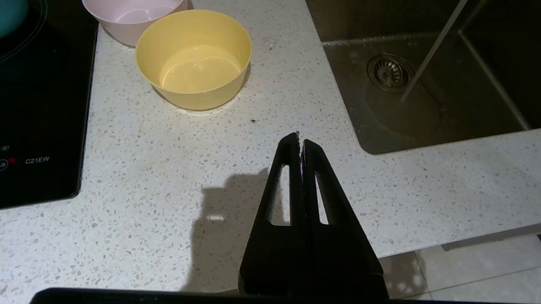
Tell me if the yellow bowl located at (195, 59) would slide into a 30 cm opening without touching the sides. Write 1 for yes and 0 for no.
1
